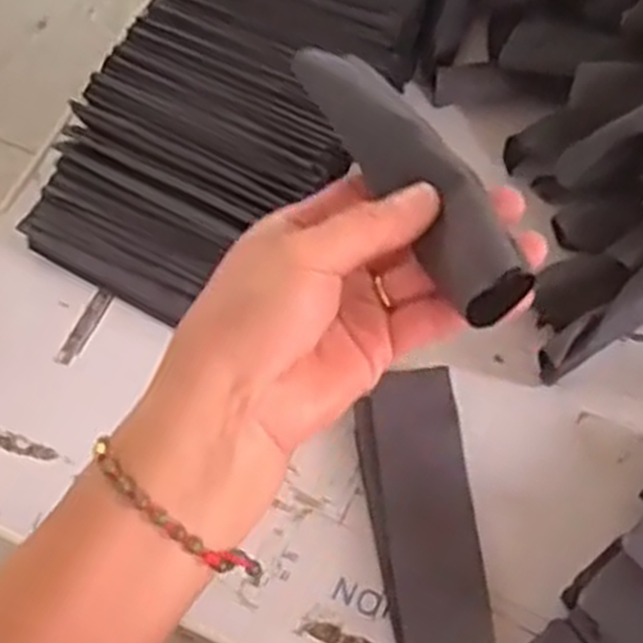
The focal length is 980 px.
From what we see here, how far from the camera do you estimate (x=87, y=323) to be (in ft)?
1.899

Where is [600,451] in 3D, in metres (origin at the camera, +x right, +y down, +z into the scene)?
(0.151, 0.070, 0.525)

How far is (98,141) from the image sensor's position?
1.915 ft

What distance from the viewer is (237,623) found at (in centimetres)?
49.6

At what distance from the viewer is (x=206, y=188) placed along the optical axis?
0.577 meters

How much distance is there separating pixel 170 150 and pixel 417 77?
0.543 ft

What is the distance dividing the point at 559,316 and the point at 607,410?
57 millimetres

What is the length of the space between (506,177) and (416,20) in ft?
0.360

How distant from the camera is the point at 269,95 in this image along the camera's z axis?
23.06 inches

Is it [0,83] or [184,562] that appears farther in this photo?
[0,83]

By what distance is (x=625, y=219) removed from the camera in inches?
21.84

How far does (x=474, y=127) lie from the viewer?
614 mm

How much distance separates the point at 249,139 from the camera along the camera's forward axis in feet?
1.894

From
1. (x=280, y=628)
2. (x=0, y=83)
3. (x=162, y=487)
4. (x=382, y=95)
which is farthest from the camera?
(x=0, y=83)

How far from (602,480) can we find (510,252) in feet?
0.717

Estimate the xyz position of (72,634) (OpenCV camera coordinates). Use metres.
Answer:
(-0.085, 0.107, 0.336)

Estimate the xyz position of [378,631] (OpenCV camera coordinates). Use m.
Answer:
(0.029, 0.157, 0.491)

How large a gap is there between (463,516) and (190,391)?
0.668ft

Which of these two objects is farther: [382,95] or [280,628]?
[280,628]

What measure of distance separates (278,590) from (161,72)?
30.9 centimetres

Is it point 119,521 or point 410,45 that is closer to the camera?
point 119,521

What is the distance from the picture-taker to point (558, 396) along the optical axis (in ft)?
1.762

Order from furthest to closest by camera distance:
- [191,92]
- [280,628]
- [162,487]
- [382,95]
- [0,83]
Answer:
[0,83] → [191,92] → [280,628] → [382,95] → [162,487]
